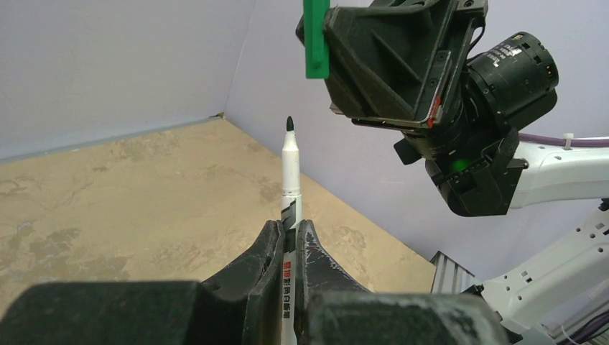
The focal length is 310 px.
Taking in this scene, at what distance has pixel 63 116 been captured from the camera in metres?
0.560

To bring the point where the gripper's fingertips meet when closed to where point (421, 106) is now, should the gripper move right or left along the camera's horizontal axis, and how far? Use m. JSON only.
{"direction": "right", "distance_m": 0.074}

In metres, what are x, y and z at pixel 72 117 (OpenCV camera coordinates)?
(-0.445, -0.110, 0.576)

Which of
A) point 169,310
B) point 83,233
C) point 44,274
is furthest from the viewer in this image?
point 83,233

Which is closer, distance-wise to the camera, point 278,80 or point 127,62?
point 127,62

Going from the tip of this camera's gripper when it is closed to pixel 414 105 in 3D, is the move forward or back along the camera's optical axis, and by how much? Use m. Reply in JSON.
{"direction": "forward", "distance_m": 0.032}

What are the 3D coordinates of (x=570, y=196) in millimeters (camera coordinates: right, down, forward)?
(260, 21, 304)

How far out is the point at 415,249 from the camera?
80.1cm

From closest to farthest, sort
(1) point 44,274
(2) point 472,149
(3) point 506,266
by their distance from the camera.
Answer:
(2) point 472,149, (1) point 44,274, (3) point 506,266

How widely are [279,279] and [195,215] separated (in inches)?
20.16

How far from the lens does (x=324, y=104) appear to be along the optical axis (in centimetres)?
79.9

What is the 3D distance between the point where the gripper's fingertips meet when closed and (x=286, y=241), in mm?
18

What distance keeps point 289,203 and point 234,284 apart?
6.9 cm

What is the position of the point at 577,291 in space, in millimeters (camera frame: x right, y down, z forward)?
(341, 146, 388)

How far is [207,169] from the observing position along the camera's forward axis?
2.256 feet

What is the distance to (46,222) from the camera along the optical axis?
441 mm

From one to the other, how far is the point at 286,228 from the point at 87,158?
0.596 meters

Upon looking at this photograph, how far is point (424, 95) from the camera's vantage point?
0.183 m

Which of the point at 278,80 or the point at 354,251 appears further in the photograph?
the point at 278,80

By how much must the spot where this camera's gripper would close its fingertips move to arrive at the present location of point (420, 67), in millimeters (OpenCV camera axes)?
(74, -89, 37)

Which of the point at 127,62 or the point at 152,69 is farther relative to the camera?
the point at 152,69

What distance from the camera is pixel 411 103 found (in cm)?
18.0

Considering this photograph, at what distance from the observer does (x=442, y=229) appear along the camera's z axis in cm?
75.4

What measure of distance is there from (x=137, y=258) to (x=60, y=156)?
0.267 meters

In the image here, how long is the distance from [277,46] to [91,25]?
420mm

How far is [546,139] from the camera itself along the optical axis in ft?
1.011

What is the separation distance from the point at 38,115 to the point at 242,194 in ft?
1.248
